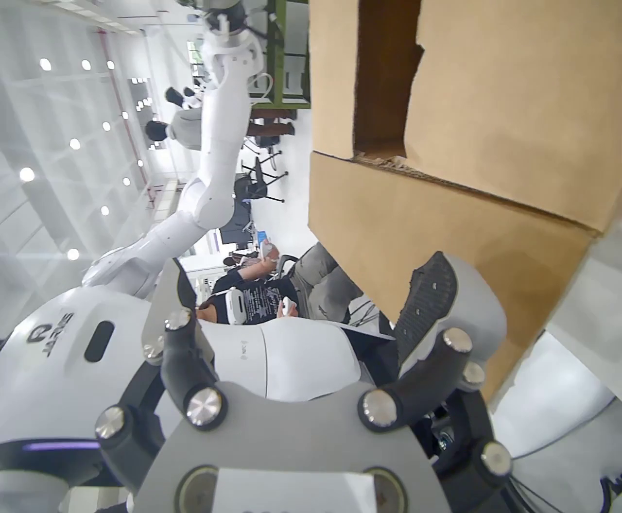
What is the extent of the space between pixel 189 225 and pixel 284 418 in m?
0.514

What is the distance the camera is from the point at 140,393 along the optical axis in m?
0.071

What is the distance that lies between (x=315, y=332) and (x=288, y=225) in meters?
2.821

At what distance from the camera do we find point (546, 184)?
8.8 centimetres

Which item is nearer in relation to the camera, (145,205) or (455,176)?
(455,176)

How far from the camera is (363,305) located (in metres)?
1.016

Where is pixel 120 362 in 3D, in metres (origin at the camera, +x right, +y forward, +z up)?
(-0.270, 0.327, -0.164)

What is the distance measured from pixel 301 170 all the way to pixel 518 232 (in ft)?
8.752

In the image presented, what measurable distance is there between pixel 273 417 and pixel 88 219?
5.743m

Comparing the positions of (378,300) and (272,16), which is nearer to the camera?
(378,300)

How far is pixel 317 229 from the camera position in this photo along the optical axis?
32.9cm

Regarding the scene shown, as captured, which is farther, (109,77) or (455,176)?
(109,77)

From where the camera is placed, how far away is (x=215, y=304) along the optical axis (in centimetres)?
102.9

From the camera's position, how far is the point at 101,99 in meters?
4.435

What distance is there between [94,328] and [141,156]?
22.273ft

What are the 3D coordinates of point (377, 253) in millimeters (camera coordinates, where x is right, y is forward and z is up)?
(65, 208, -3)

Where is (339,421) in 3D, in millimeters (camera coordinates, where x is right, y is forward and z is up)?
(9, 55, -42)

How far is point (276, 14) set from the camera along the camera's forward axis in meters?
1.240

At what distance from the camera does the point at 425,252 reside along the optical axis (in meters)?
0.156

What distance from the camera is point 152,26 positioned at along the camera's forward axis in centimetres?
427.0

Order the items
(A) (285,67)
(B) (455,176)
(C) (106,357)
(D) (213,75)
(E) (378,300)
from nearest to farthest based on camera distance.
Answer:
(B) (455,176)
(E) (378,300)
(C) (106,357)
(D) (213,75)
(A) (285,67)

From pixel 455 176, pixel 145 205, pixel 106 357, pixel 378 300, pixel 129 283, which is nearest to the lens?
pixel 455 176

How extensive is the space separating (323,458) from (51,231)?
522.9 cm
